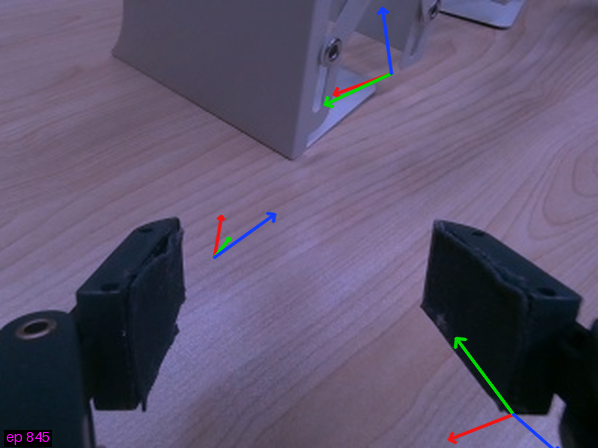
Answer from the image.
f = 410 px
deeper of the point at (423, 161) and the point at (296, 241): point at (423, 161)
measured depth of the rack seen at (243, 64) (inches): 7.2
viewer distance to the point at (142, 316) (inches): 2.8
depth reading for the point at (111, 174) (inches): 6.7
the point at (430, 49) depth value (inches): 11.1
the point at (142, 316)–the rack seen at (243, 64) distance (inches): 5.7
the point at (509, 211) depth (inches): 7.4
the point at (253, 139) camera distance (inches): 7.8
